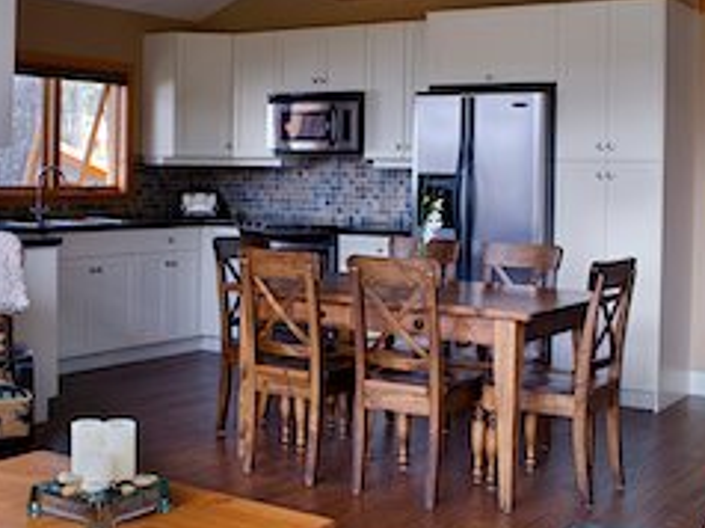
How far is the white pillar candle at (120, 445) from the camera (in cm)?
275.2
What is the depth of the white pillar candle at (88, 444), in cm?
273.4
